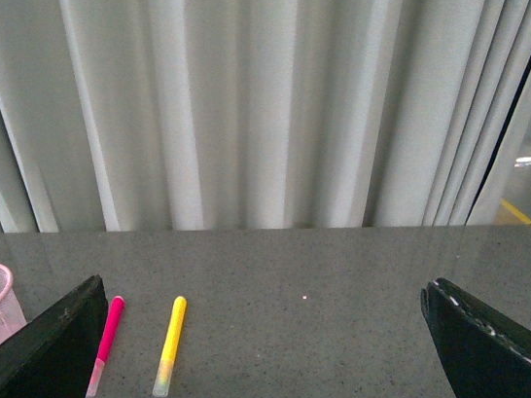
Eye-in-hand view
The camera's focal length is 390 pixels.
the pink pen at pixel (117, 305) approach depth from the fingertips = 0.286 metres
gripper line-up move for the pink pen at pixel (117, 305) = 0.150 metres to the left, 0.292 metres down
